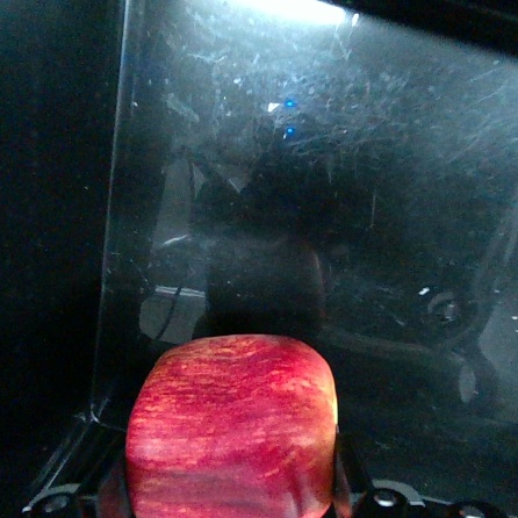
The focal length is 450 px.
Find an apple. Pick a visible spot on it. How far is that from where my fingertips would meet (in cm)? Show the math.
Where the fingertips would meet: pixel (235, 453), depth ≈ 16.4 cm
Apple: pixel (232, 440), depth ≈ 12.5 cm
Ahead = object depth − fingertip depth = 12.5 − 16.4 = -3.9 cm
Right of the fingertips ≈ 0.2 cm
Down from the fingertips ≈ -1.8 cm
Straight-line distance = √(ahead² + right² + down²) = √((-3.9)² + 0.2² + (-1.8)²) = 4.3 cm
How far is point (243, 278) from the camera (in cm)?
19.5
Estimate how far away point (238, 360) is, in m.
0.143
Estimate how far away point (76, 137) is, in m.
0.148
